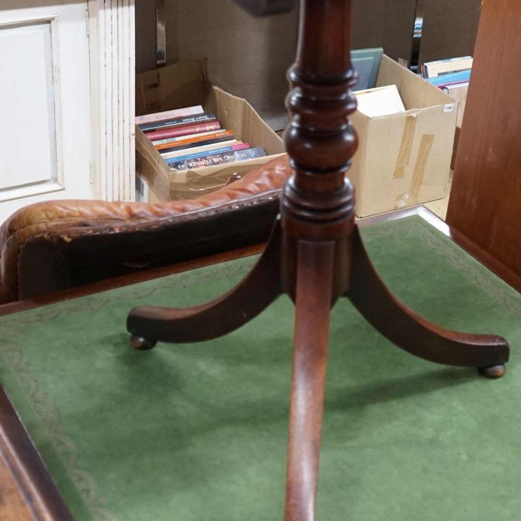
Operator: Going by depth from the camera, is the open cardboard box located at (403, 146) the nearer one relative to the surface at (53, 418)? Return a boolean.
Robot: false
Operator: Going by depth from the camera, is the cupboard door panel located at (8, 108) the nearer one relative to the surface at (429, 496)? Return a boolean.
Robot: false
Operator: Going by depth from the camera, is the surface at (351, 489) the nearer one relative to the surface at (479, 307)? Return a boolean.
Robot: true
Operator: how far between the cupboard door panel located at (8, 108) and the open cardboard box located at (403, 146)
Robot: 3.2 feet
